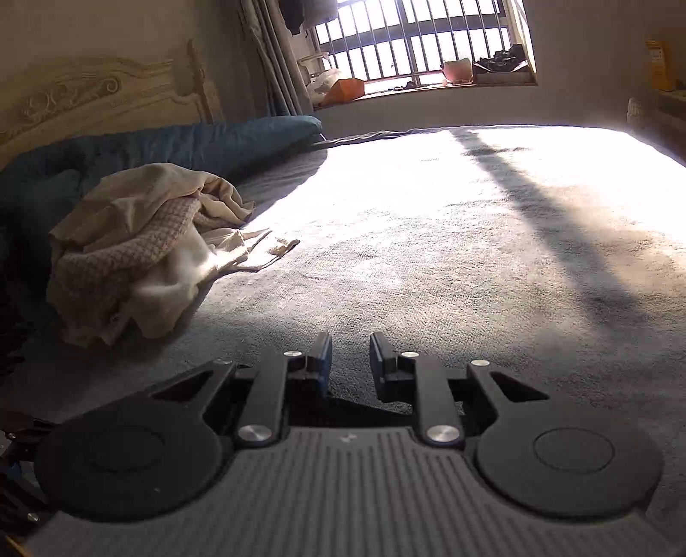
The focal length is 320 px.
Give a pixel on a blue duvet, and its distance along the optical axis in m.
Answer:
(223, 141), 0.959 m

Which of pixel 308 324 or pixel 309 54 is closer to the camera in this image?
pixel 308 324

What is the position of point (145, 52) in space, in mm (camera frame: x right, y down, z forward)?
(-1000, -1053, 1090)

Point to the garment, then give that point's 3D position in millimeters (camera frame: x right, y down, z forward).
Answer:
(146, 246), at (-297, -28, 408)

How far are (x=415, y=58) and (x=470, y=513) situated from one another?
2.748m

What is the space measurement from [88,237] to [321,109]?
1826mm

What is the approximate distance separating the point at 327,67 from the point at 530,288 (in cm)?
275.8

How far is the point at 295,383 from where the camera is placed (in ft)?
0.276

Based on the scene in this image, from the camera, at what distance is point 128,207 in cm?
42.6

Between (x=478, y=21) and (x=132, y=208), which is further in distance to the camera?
(x=478, y=21)

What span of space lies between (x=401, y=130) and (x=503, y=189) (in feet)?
4.805

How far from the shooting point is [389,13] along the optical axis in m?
1.970

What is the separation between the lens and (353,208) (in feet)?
1.812

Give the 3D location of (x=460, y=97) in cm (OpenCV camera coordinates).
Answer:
(62.5, -94.2, 154.6)

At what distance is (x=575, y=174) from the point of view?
0.480 m

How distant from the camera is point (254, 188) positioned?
0.880 metres

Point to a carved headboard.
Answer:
(85,98)

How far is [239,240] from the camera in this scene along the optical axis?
512 mm

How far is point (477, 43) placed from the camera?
1866 millimetres

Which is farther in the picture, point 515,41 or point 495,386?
point 515,41
